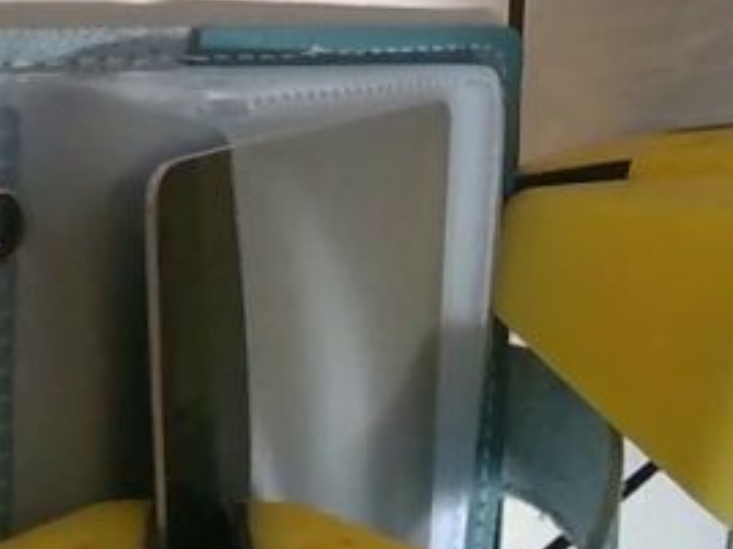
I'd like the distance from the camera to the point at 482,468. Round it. Approx. 15 centimeters.
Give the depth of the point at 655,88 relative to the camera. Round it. Approx. 18 centimeters.
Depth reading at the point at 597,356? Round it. Approx. 13 centimeters.
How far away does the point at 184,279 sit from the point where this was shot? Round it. Approx. 8 centimeters.
